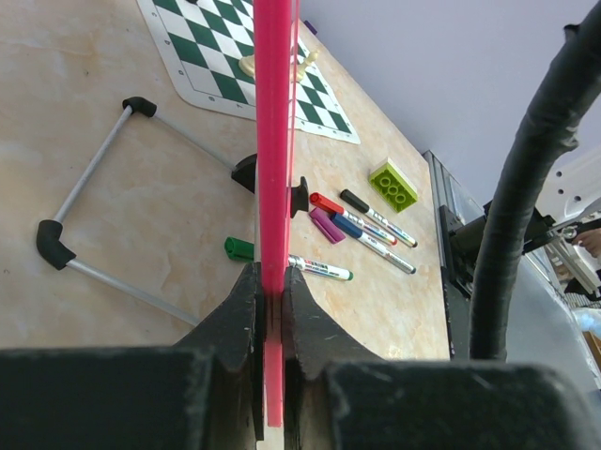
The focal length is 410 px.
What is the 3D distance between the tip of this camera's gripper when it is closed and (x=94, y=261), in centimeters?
11.7

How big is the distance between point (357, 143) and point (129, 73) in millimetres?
362

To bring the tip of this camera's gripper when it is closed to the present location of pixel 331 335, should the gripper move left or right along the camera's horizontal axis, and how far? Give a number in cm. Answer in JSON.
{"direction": "right", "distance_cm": 1.7}

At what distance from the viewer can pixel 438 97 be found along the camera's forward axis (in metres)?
0.83

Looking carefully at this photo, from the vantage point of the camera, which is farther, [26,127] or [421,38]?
[421,38]

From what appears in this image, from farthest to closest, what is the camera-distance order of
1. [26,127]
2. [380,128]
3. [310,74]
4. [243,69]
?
1. [380,128]
2. [310,74]
3. [243,69]
4. [26,127]

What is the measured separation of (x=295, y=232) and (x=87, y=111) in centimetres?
19.0

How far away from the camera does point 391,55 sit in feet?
2.64

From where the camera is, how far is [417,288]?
487mm

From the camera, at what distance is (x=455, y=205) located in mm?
808

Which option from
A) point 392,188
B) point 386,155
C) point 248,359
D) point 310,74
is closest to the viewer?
point 248,359

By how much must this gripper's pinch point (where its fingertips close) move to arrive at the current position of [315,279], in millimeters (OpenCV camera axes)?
(23, 27, 199)

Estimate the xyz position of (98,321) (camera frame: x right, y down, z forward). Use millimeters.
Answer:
(-101, 48, 194)

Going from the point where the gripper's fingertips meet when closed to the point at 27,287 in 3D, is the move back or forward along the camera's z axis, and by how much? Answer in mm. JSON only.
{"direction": "forward", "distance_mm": 29}

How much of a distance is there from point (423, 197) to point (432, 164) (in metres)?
0.19

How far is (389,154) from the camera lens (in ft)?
2.24

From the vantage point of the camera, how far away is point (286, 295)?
11.7 cm

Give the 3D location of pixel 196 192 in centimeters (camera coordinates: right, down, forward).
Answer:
(-7.7, -2.4, 29.6)

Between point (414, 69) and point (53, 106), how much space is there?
721mm

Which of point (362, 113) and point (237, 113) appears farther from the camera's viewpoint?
point (362, 113)

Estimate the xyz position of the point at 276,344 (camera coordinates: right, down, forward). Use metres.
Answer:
(-0.007, 0.035, 0.120)

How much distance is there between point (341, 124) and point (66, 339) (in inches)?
19.40

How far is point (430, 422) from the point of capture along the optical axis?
1.29 inches

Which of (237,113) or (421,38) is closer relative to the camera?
(237,113)

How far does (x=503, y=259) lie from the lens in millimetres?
89

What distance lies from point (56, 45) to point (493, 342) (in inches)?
12.41

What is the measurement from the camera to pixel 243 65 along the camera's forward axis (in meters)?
0.46
